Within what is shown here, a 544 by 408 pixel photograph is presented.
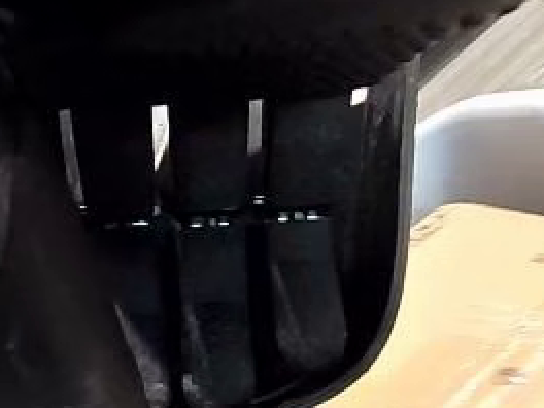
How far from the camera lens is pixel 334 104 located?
87 mm

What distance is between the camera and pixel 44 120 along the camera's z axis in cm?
6.0

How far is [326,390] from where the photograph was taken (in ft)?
0.34

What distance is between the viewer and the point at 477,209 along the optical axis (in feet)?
1.16

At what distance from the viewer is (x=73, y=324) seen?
0.181 feet

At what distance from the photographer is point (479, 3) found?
0.06 meters

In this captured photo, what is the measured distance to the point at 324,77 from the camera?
0.07 meters

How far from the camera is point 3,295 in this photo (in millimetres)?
48

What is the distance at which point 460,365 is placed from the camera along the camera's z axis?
27.1cm
